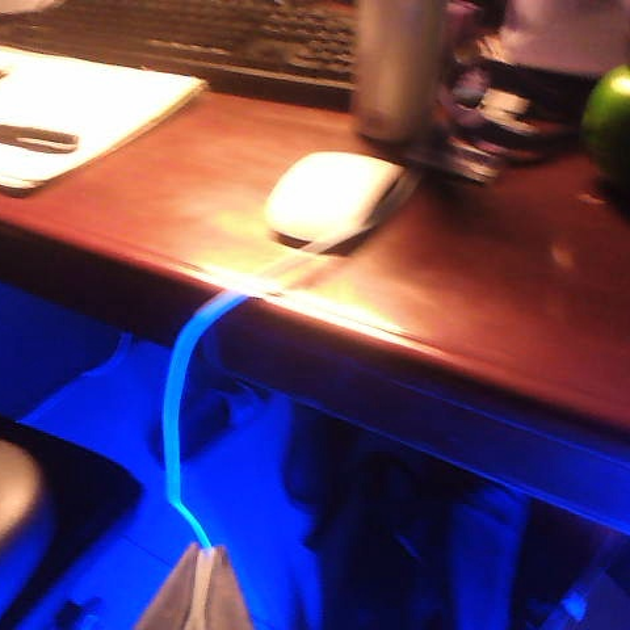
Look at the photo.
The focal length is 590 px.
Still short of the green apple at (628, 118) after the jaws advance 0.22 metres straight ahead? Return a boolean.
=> true
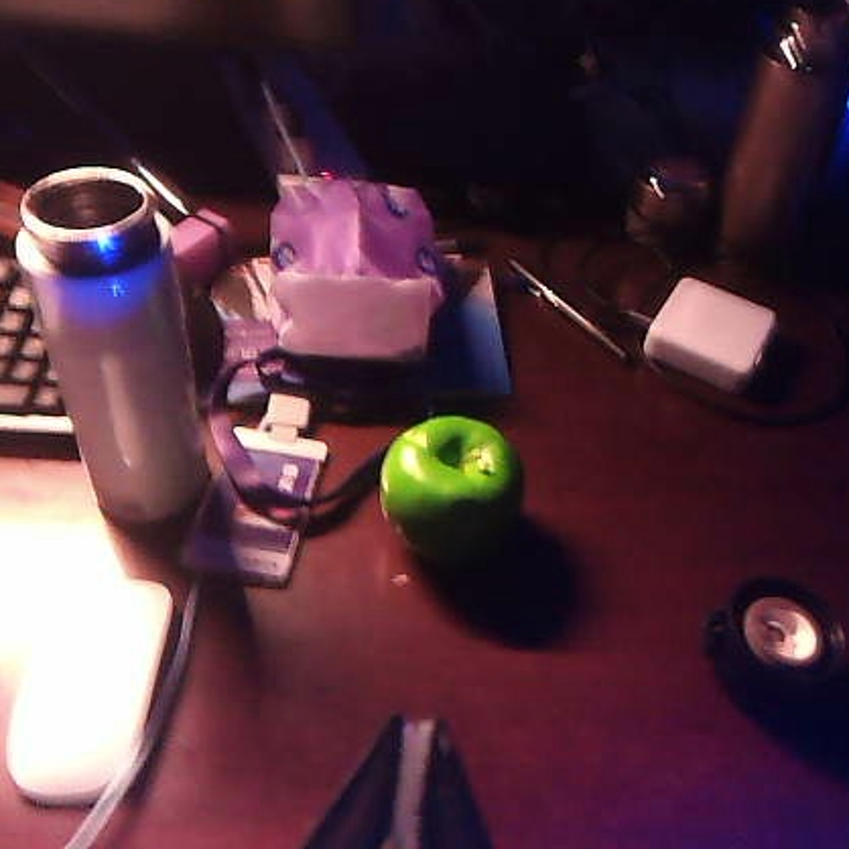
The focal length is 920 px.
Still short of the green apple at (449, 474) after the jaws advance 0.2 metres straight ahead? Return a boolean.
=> true
